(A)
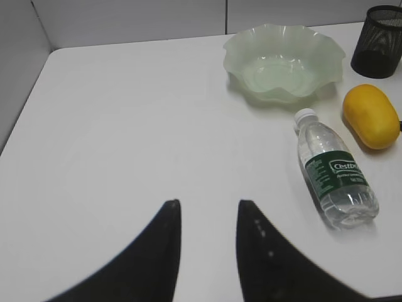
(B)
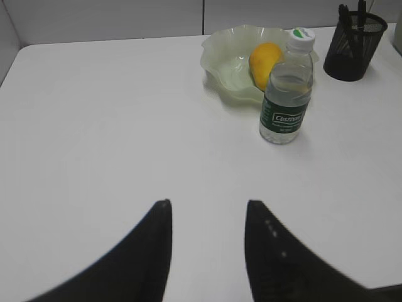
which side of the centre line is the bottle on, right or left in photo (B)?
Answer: right
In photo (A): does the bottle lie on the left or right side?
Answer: right
